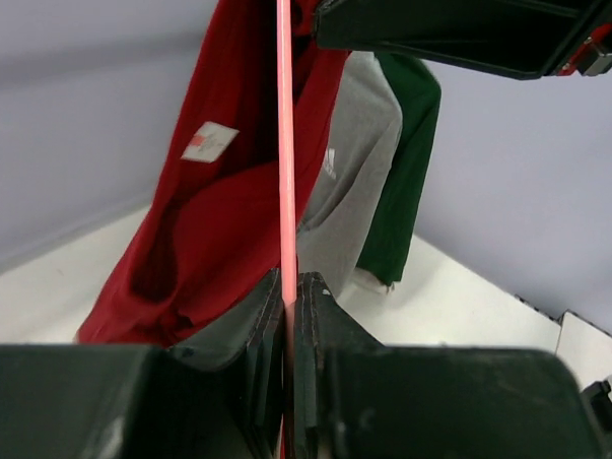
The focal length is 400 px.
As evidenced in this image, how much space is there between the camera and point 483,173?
728mm

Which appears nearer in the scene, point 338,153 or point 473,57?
point 473,57

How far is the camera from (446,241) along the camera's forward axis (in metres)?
0.833

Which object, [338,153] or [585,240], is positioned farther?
[585,240]

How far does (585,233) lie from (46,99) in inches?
33.35

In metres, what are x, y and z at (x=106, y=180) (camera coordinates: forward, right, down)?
(0.653, -0.330, -0.081)

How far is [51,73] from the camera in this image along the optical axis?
49.8 centimetres

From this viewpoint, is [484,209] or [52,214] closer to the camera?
[52,214]

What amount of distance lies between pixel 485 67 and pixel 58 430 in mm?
148

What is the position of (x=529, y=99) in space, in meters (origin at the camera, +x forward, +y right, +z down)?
(0.635, 0.361, -0.211)

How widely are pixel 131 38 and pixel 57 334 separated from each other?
415mm

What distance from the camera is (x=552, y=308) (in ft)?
2.489

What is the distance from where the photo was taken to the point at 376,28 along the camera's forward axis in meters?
0.123

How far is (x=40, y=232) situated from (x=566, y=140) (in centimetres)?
83.8

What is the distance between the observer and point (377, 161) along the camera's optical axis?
0.468 m

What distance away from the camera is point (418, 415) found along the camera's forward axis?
1.18 inches

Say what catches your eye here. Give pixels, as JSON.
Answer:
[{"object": "hanger", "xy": [285, 136]}]

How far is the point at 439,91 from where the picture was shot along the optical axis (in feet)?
1.467
